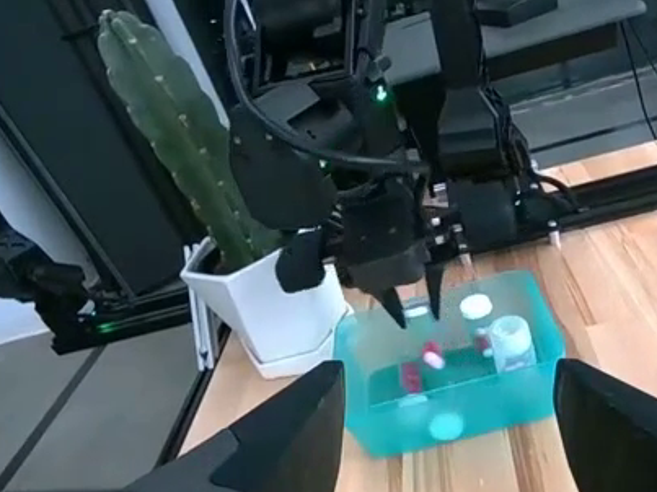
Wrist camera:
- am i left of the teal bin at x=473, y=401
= Yes
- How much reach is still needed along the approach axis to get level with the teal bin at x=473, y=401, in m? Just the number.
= 0.254
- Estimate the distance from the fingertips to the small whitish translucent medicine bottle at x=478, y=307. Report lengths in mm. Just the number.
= 354
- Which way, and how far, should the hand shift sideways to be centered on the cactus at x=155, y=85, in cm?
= 21.7 to the left
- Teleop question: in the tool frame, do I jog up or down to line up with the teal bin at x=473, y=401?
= down
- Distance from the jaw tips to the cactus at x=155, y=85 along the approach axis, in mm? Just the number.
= 364
